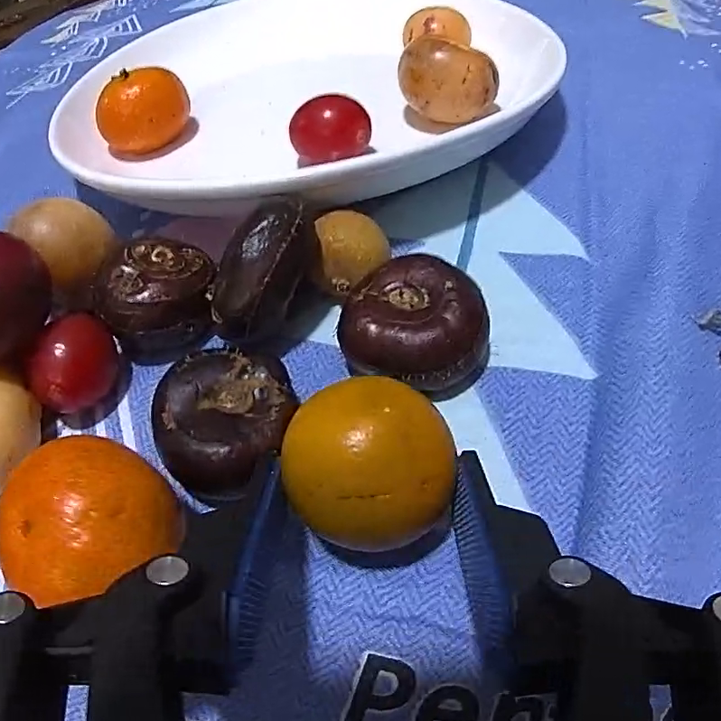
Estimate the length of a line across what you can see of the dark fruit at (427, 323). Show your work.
Real size ≈ 4.1 cm
Endpoints: (345, 301), (488, 341)
Apparent size = sqrt((488 - 345)^2 + (341 - 301)^2) = 148 px
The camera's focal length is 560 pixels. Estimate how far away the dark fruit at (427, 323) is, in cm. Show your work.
Depth = focal length * real size / apparent size = 560 * 4.1 / 148 = 15.5 cm
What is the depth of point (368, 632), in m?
0.113
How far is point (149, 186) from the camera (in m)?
0.172
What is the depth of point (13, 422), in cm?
13.5
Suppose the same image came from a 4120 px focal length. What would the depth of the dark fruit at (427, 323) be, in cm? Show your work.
Depth = focal length * real size / apparent size = 4120 * 4.1 / 148 = 114.1 cm
